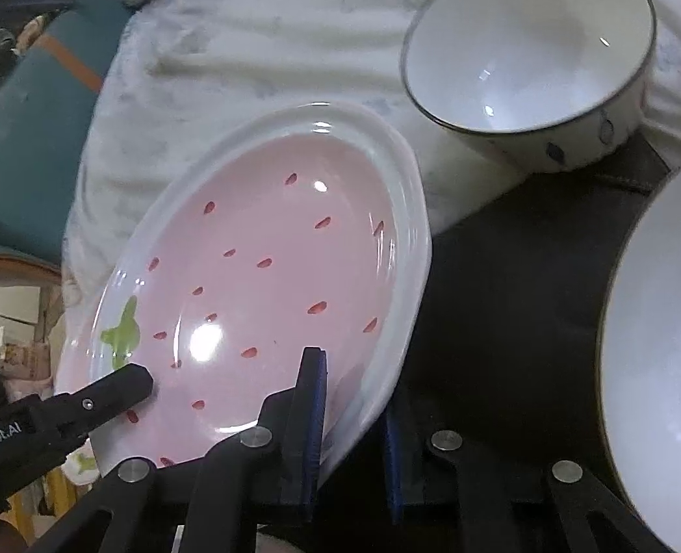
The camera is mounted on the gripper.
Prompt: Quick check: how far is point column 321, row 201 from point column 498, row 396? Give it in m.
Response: 0.108m

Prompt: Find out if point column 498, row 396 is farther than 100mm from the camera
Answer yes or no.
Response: yes

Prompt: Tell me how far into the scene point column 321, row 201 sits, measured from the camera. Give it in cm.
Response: 16.7cm

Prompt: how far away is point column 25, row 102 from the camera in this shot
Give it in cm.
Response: 44.9cm

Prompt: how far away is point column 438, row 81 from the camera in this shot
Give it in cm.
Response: 16.1cm

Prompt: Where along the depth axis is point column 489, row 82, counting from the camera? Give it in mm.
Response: 175mm

